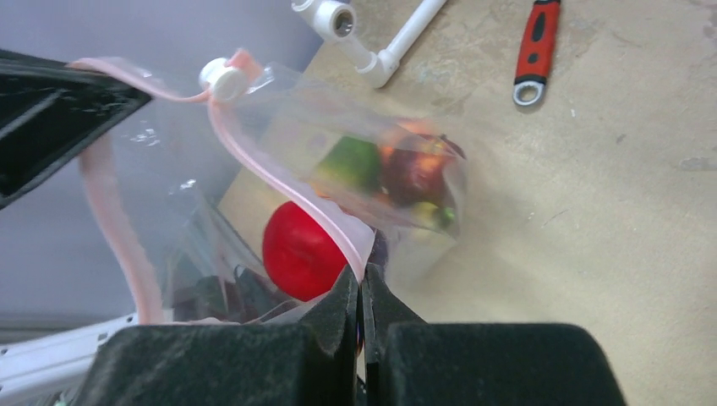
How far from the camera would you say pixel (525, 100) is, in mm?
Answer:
414 mm
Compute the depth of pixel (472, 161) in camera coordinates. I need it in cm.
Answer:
43.1 cm
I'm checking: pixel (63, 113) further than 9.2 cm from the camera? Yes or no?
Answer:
yes
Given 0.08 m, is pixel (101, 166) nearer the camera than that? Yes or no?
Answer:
no
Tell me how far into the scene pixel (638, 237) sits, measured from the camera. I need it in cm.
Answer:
32.9 cm
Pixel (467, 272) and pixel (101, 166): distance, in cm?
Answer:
33.8 cm
